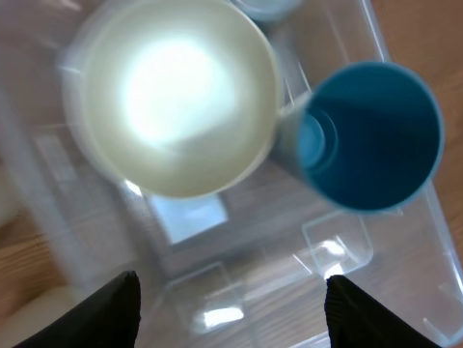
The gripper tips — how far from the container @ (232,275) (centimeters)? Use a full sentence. The straight-line distance between the gripper tips and the container @ (232,275) is 29.8 centimeters.
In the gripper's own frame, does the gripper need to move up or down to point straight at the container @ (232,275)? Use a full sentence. In gripper coordinates, pointing straight at the container @ (232,275) requires the gripper to move down.
